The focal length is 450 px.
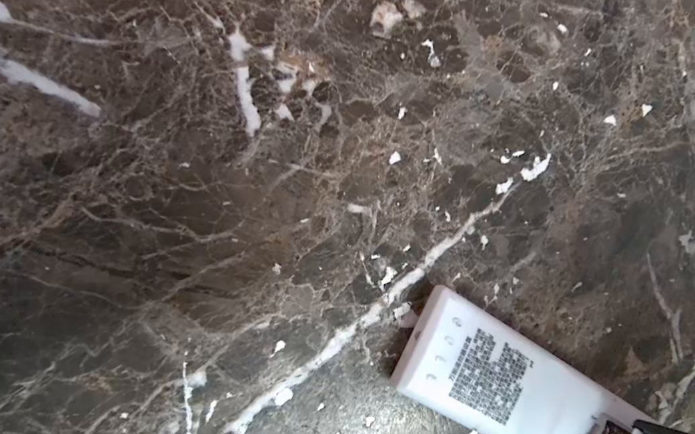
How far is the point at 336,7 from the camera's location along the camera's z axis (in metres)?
0.210

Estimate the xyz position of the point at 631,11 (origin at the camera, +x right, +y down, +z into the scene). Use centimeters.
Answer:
(16.4, -11.0, 25.2)

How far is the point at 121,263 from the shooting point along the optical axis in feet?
0.601

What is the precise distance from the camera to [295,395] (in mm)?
195

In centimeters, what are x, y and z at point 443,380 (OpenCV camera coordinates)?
(4.3, 6.9, 19.2)

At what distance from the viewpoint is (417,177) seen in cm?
21.5

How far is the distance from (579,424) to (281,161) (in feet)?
0.616

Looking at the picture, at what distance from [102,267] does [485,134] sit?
0.176 m

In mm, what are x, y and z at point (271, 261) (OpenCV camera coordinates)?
(-31, 18, 196)

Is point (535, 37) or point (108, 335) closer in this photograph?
point (108, 335)

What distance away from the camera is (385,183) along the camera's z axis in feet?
0.691

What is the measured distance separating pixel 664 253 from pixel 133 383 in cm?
28.7

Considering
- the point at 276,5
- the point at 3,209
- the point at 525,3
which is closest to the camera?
the point at 3,209

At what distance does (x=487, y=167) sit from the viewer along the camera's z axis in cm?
22.4

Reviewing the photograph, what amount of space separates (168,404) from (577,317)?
0.676 ft

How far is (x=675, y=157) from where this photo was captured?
256 millimetres

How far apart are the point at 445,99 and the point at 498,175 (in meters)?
0.044

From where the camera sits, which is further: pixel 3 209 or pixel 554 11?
pixel 554 11

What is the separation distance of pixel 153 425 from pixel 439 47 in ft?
0.653

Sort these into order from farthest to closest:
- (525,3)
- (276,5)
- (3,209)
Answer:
(525,3), (276,5), (3,209)

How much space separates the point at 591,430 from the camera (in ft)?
0.681

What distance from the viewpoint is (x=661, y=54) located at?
256mm

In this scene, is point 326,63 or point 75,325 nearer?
point 75,325
